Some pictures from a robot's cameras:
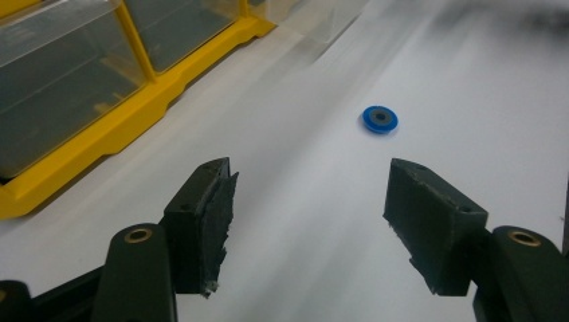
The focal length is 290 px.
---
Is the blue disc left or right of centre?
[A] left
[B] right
[B]

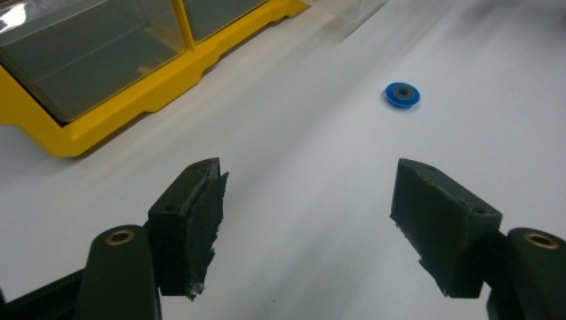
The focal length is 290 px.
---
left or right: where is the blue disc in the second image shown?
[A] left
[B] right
[B]

